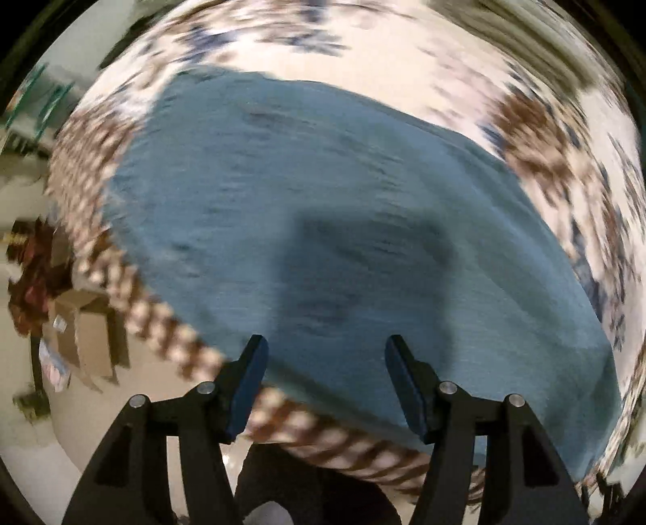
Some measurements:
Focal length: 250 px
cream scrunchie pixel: not found
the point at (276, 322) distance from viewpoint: 16.3 cm
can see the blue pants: yes
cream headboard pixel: not visible
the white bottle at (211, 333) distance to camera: not in frame
